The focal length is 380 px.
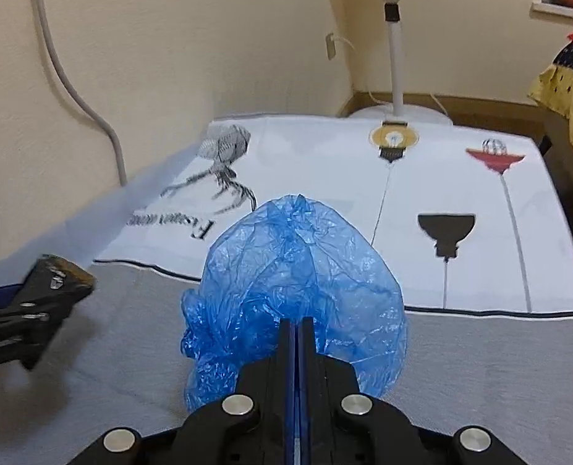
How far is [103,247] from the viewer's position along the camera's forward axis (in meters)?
0.397

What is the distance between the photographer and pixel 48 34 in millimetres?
283

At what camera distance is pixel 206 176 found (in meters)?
0.483

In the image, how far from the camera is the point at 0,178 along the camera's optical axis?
0.273m

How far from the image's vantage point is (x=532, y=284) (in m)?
0.253

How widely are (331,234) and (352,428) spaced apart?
96 millimetres

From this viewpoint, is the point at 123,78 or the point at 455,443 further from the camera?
the point at 123,78

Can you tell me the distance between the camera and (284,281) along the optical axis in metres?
0.140

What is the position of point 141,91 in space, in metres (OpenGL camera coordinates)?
(-0.185, 0.180, -0.438)

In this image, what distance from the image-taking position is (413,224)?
0.342m

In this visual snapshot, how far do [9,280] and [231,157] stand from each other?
333 millimetres

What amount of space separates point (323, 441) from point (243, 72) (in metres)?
0.700

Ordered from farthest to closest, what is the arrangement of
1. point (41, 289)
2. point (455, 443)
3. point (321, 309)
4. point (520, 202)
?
1. point (520, 202)
2. point (41, 289)
3. point (321, 309)
4. point (455, 443)

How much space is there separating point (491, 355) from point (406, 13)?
138.2cm

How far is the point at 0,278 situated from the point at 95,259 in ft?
0.382

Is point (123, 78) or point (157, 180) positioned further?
point (157, 180)

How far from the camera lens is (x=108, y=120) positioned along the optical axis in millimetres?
393

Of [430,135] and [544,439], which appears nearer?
[544,439]

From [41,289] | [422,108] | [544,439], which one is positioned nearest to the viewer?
[544,439]

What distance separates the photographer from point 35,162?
0.309 metres

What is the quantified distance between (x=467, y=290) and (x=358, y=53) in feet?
4.441

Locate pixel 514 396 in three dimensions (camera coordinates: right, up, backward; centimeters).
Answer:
(14.1, -10.1, -18.9)

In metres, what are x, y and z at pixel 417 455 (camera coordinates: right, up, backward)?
(0.025, -0.042, -0.060)
